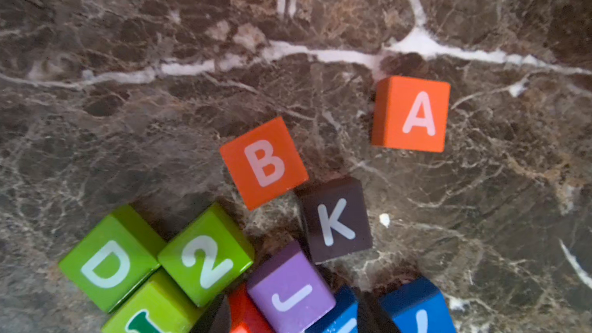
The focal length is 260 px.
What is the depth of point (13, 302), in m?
0.12
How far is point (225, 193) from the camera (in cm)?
12.6
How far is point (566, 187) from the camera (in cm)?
14.6
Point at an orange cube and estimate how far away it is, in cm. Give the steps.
Location: (412, 108)
Endpoints: (375, 110), (447, 117)
Span in pixels = √((447 - 375)² + (117 - 110)²) = 72 px
True span ≈ 3.2 cm
Depth = focal length × true span / span in pixels = 260 × 3.2 / 72 = 11.6 cm
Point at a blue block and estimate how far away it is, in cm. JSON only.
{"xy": [414, 305], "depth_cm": 12.4}
